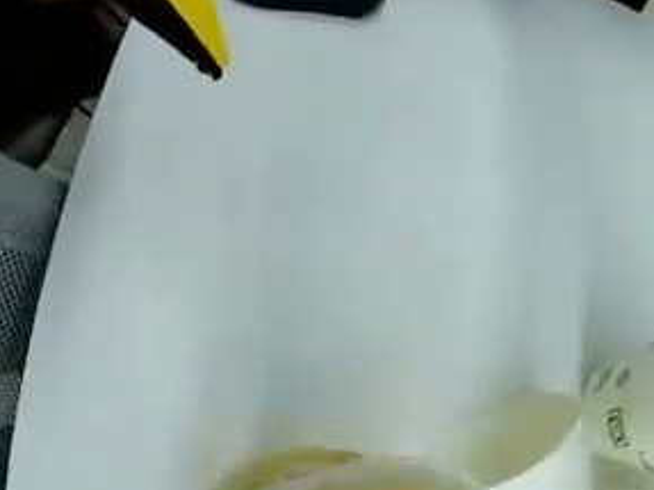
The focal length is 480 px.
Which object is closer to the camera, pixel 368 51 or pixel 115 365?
pixel 115 365

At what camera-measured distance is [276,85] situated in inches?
9.99

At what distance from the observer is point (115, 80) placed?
0.832 ft

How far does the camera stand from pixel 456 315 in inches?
8.63

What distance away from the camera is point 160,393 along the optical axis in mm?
200

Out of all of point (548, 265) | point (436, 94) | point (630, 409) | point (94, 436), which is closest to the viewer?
point (630, 409)

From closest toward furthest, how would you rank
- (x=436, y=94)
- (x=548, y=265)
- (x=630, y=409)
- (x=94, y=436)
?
(x=630, y=409)
(x=94, y=436)
(x=548, y=265)
(x=436, y=94)

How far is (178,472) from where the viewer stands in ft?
0.621

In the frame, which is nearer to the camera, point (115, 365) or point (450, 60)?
point (115, 365)

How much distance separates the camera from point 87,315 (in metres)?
0.209

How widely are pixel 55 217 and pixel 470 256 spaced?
0.722 ft

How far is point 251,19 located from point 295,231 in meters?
0.143

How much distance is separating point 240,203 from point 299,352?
0.253ft

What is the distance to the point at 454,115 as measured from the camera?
0.254 meters

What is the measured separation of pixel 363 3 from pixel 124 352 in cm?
24.0

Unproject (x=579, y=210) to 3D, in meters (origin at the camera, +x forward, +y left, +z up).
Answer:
(0.242, -0.142, 0.026)

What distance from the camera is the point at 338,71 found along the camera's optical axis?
25.9 cm

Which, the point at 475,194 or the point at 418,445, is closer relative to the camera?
the point at 418,445

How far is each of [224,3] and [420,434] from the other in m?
0.270

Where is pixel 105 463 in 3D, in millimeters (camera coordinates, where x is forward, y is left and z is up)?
(188, 101, -100)

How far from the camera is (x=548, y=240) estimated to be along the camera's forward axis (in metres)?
0.235

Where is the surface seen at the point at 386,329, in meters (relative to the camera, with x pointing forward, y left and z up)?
(0.215, -0.027, -0.037)

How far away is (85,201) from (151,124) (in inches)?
2.18
